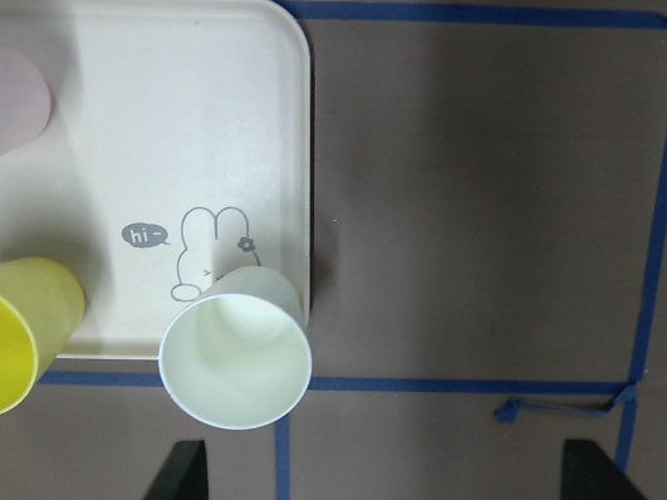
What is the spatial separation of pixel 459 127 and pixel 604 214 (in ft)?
0.358

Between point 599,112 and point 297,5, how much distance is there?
19.1cm

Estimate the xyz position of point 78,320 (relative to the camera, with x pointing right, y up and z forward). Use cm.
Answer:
(-15.8, -4.4, 36.6)

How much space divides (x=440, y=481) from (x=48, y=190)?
1.073 ft

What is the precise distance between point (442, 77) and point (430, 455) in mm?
256

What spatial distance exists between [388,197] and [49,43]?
0.715 ft

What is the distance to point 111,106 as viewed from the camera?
0.347m

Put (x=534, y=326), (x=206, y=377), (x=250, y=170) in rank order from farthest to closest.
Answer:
(x=534, y=326) > (x=250, y=170) > (x=206, y=377)

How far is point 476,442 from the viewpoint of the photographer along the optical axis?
16.06 inches

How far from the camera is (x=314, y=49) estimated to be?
339 millimetres

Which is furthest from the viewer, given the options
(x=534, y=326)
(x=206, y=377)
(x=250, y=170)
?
(x=534, y=326)

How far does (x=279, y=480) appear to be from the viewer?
41.6 cm

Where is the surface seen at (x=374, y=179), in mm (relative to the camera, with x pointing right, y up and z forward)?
(26, 44, 360)

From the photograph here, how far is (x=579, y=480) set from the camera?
134 millimetres

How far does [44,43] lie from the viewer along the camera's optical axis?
0.337m

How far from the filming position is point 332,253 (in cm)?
37.3

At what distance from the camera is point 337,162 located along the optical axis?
0.357m

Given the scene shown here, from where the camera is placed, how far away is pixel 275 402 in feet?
1.045

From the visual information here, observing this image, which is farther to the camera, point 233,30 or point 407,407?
point 407,407

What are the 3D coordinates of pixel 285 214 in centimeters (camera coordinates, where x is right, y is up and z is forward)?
(-3.0, 2.2, 36.4)

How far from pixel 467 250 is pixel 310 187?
108 mm

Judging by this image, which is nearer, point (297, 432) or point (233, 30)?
point (233, 30)

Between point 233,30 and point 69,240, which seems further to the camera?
point 69,240
